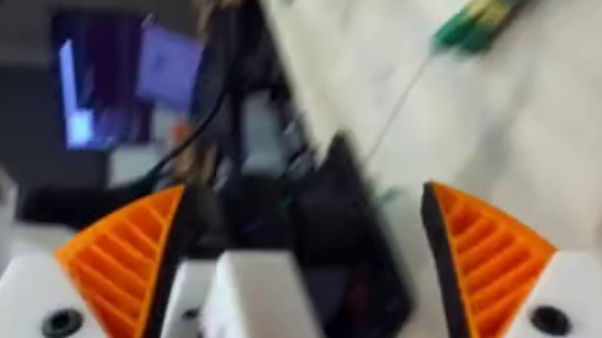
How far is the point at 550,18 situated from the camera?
286mm

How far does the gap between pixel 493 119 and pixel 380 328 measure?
0.202 m

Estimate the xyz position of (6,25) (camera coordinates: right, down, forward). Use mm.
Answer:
(-2090, -1020, 3755)

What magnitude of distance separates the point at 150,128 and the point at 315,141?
1974mm

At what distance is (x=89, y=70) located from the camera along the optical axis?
7.148 ft

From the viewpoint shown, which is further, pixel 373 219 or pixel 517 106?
pixel 373 219

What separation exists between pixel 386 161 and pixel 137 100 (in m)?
2.056

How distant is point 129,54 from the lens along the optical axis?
2159mm

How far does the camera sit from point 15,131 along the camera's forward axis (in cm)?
346.5

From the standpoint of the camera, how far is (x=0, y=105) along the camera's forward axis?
363.2 cm

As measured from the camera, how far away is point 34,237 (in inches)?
11.37

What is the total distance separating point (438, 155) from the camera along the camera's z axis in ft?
1.242

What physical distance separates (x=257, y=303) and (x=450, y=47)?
202 millimetres

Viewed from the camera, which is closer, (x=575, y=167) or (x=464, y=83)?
(x=575, y=167)

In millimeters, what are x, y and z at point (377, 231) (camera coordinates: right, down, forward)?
(64, 52, 443)

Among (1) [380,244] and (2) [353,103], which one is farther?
(2) [353,103]

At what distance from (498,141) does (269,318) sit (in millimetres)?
185

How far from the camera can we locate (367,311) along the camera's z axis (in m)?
0.457

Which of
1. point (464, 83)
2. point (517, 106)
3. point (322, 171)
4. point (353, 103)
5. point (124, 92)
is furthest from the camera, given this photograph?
point (124, 92)

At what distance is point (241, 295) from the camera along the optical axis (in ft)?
0.720

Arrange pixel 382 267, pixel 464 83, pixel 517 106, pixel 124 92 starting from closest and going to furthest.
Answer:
1. pixel 517 106
2. pixel 464 83
3. pixel 382 267
4. pixel 124 92

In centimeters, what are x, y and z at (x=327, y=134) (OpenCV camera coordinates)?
(2.9, -3.8, 58.8)

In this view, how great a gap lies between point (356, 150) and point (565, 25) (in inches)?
10.01
